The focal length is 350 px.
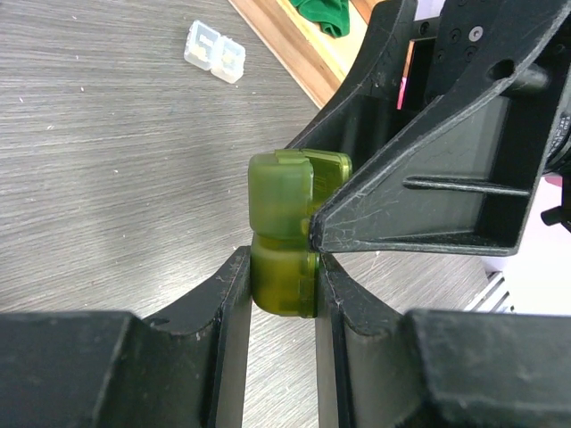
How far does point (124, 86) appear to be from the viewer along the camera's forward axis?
11.71 inches

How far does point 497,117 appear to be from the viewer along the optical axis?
0.125m

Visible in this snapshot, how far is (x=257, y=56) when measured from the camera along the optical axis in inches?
15.81

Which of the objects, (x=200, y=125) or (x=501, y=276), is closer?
(x=200, y=125)

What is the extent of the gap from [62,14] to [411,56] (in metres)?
0.276

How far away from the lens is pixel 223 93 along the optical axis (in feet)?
1.183

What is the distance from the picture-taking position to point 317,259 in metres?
0.124

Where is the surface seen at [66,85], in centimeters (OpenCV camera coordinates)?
(-17.1, -10.2, 26.9)

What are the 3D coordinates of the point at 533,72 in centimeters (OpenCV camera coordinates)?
(8.1, -4.7, 11.3)

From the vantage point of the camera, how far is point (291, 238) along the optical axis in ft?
0.389

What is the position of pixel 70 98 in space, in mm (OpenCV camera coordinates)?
(-167, -91, 269)

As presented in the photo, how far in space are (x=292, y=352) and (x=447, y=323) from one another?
1.100 ft

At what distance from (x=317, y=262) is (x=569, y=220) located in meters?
0.170

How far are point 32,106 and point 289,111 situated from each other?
0.254 meters

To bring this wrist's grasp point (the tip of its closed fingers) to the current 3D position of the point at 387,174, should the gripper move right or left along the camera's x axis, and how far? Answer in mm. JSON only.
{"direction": "right", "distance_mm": 34}

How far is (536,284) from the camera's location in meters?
0.655

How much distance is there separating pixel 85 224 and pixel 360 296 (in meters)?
0.236

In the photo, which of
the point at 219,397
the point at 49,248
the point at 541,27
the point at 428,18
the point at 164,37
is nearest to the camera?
the point at 219,397

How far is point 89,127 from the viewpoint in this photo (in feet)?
0.896

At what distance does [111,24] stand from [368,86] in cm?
26.1

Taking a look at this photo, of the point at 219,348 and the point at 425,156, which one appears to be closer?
the point at 219,348

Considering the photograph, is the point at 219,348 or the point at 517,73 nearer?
the point at 219,348

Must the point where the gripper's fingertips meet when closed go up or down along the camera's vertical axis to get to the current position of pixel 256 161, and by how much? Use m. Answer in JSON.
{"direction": "up", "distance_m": 0.035}

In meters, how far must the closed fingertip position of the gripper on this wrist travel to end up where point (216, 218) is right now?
0.187

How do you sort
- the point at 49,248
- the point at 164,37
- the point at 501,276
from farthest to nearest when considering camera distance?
the point at 501,276 → the point at 164,37 → the point at 49,248

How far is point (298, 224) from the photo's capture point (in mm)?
115

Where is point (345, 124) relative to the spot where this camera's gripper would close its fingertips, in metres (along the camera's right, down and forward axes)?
(0.030, -0.058, 0.009)
